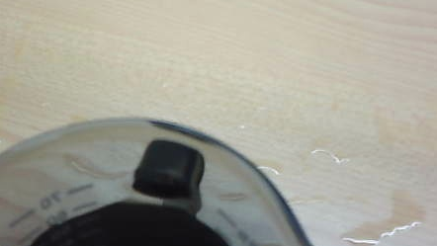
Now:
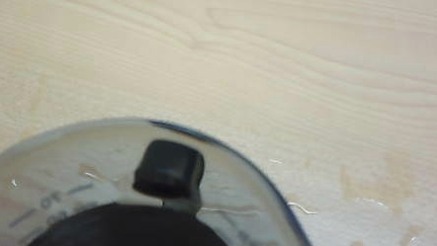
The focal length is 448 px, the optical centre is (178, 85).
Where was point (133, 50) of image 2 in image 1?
out of view
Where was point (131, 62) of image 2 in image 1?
[129, 6]
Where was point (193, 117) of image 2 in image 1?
[199, 60]
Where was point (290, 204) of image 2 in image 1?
[317, 149]
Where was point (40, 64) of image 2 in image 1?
[25, 10]
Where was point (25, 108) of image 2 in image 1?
[7, 55]
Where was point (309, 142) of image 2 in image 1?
[336, 84]
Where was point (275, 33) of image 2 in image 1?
out of view
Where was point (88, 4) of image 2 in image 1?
out of view
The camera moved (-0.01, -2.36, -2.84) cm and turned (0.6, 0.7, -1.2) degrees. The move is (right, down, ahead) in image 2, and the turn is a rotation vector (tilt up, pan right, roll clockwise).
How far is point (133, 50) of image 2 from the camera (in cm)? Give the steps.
Match in image 1: out of view, so can't triangulate
Depth by eye: about 25.0 cm
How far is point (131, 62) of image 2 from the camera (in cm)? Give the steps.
Match in image 1: (129, 6)
Lens distortion: small
Corrected for the turn = (129, 6) rotated by (-0.6, -0.7, 1.2) degrees = (125, 10)
Shift in y = 10 - 62 = -52 px
Pixels from centre = 10 - 85 = -75 px
Depth = (focal length * move down - pixels from centre * move ahead) / shift = (448 * (-2.36) - (-75) * (-2.84)) / (-52) = (-1057.28 - 213) / (-52) = -1270.28 / (-52) = 24.4 cm
